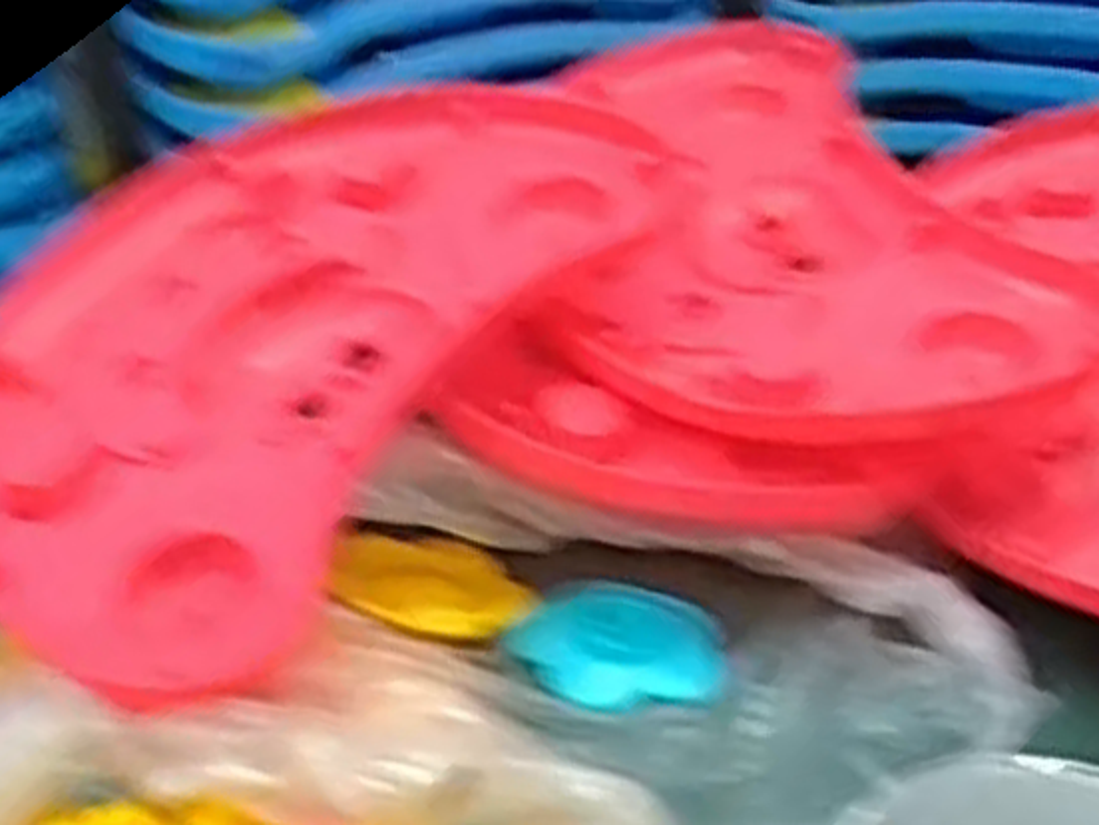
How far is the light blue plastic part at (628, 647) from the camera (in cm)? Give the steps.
Endpoints: (499, 645), (724, 645)
True size ≈ 9.1 cm
Size in pixels = 724 - 499 = 225 px
Focal length ≈ 1530 px
Depth = focal length · true size / size in pixels = 1530 · 9.1 / 225 = 61.9 cm
